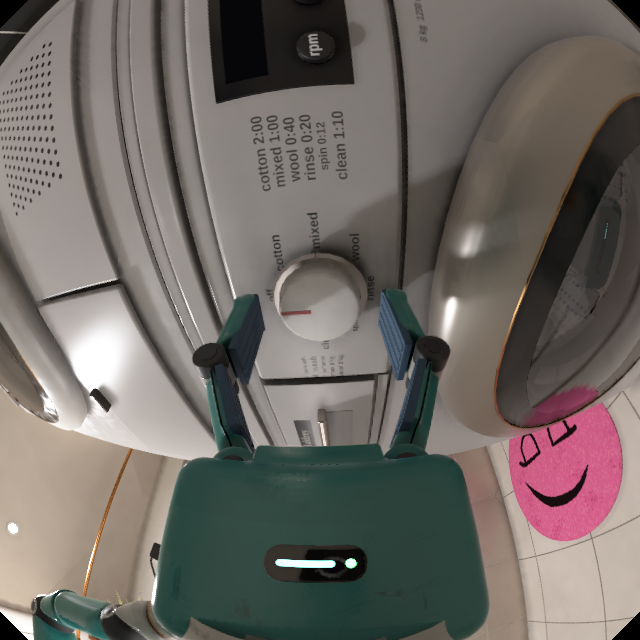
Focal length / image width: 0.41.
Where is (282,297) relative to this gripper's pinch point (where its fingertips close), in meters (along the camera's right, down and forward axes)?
(-0.020, -0.012, 0.002)

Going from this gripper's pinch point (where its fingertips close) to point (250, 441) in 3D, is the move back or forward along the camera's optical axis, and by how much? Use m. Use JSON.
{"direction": "back", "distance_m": 0.052}

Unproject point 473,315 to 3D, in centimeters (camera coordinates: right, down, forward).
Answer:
(9.0, -0.3, 13.5)

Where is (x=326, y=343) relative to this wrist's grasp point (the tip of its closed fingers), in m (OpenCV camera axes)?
(0.004, 0.017, 0.050)

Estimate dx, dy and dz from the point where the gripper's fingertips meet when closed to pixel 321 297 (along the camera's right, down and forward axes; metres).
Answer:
(0.000, -0.012, 0.001)

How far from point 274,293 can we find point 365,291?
0.053 m

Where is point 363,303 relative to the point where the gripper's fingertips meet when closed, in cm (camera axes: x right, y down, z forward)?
(2.6, -1.0, 1.7)

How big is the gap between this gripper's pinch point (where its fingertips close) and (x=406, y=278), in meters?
0.064

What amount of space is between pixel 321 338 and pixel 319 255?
4.9cm

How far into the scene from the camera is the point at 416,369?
9.0 centimetres

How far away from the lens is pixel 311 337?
15.4cm

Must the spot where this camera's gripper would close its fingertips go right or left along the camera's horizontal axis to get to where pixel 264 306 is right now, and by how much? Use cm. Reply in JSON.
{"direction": "left", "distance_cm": 3.7}

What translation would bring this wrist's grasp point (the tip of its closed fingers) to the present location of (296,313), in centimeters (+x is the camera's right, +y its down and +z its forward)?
(-1.3, -0.4, 0.7)

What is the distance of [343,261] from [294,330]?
0.159ft

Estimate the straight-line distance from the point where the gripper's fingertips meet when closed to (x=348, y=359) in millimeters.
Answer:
70

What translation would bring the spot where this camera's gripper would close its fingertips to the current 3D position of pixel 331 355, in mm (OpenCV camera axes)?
(8, 26, 57)

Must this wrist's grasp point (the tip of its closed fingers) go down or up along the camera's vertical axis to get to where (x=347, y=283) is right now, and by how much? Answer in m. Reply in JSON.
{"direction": "up", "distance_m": 0.019}

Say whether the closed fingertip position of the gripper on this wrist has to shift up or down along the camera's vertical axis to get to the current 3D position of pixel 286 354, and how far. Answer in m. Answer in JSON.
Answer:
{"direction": "down", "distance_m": 0.026}

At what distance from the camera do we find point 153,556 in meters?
0.180

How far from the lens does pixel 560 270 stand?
0.105 metres
